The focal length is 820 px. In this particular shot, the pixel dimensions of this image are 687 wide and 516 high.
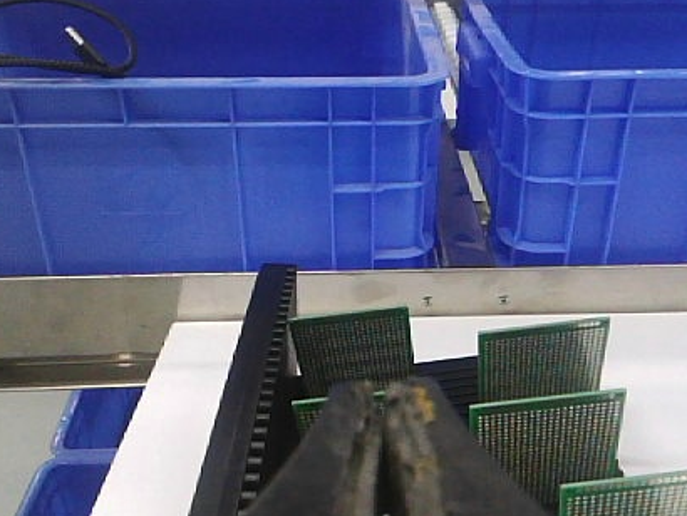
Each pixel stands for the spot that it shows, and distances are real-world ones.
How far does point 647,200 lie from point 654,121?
61mm

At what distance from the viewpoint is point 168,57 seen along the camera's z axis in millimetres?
822

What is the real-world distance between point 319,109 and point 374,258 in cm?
12.2

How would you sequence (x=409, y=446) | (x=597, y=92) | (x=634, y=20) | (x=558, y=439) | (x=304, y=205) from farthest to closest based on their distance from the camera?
(x=634, y=20) > (x=304, y=205) > (x=597, y=92) > (x=558, y=439) > (x=409, y=446)

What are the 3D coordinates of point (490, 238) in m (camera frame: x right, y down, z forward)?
(0.114, -0.015, 0.632)

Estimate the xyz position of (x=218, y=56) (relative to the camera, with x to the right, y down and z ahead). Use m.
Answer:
(-0.123, -0.200, 0.821)

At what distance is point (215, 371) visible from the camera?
54.0 cm

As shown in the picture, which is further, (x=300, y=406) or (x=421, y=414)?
(x=300, y=406)

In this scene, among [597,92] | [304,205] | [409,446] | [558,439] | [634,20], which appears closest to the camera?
[409,446]

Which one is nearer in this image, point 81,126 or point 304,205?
point 81,126

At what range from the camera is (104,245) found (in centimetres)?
59.2

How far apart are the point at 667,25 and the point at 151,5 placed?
512mm

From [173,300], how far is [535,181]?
27.3 cm

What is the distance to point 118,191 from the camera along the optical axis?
57.0 cm

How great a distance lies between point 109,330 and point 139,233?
8.0 cm

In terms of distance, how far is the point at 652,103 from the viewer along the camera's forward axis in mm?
539

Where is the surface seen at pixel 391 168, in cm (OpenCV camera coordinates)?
(3.3, -6.2, 56.4)

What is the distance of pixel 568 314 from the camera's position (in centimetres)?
61.1

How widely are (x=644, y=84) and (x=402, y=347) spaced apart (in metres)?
0.26

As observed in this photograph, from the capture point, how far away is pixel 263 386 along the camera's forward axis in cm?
34.3

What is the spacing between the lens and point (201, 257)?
0.60 m

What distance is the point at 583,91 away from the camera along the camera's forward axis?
533mm

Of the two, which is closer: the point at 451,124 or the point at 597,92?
the point at 597,92
